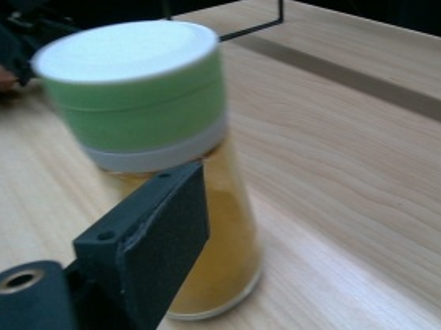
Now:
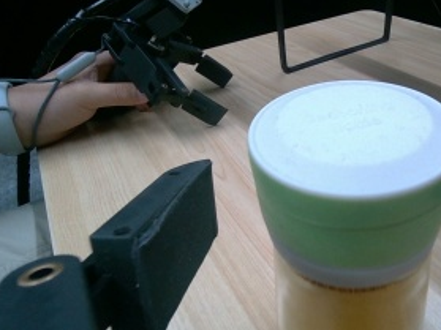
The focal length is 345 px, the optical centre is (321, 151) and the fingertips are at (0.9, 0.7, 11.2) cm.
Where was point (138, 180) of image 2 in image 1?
[13, 166]
